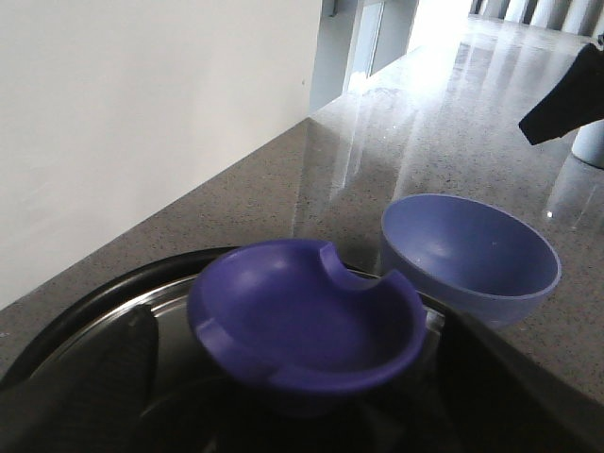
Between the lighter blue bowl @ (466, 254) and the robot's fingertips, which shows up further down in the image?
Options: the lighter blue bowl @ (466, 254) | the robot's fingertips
the robot's fingertips
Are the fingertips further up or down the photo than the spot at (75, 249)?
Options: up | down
down
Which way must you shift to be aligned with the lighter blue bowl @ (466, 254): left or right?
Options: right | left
right
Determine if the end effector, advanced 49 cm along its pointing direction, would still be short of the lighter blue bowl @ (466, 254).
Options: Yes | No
No
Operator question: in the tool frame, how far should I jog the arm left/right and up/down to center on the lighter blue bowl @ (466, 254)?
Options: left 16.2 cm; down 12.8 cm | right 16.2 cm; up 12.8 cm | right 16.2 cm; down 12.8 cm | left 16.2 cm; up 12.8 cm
right 16.2 cm; down 12.8 cm
